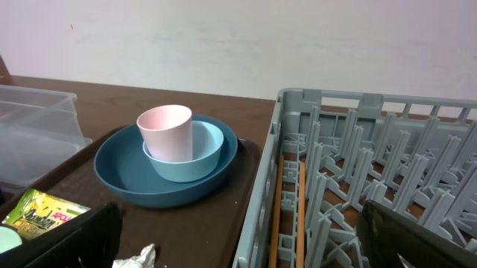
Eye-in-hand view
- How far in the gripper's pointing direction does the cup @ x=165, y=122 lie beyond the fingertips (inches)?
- ~10.2 inches.
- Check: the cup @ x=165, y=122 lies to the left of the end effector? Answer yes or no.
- Yes.
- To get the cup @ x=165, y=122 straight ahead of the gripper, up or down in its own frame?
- Down.
